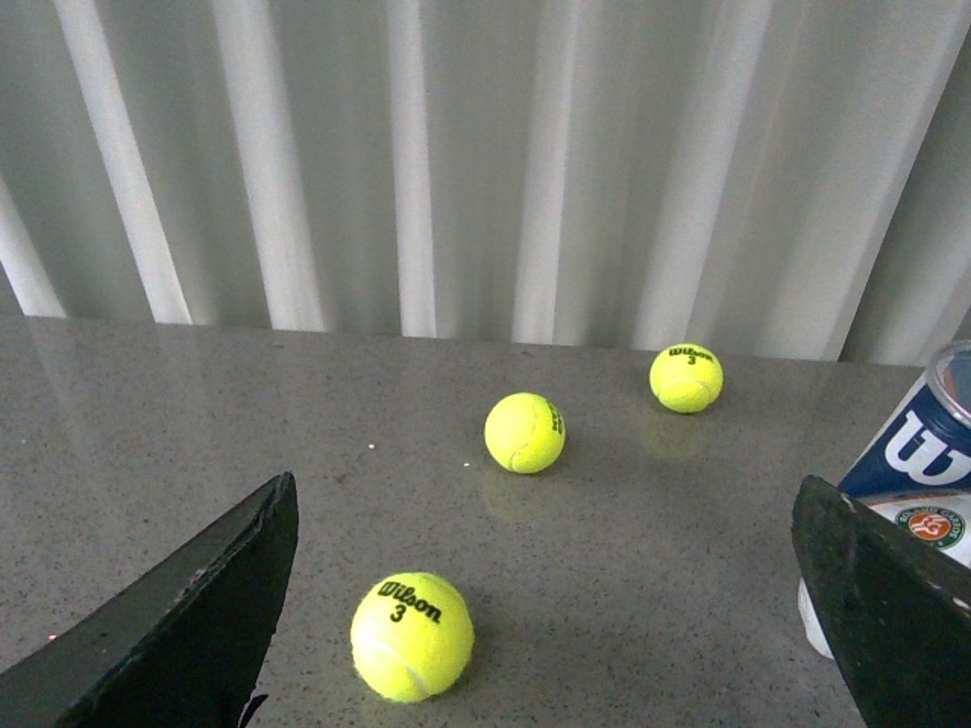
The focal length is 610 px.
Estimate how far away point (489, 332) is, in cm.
73.7
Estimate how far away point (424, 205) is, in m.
0.625
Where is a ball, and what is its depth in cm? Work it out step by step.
Position in the image: (413, 636)
Endpoints: (351, 637), (472, 637)
Apparent span = 472 - 351 = 121 px
Real span ~ 6.6 cm
Distance = focal length * real span / apparent span = 610 * 6.6 / 121 = 33.3 cm
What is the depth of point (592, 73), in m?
0.554
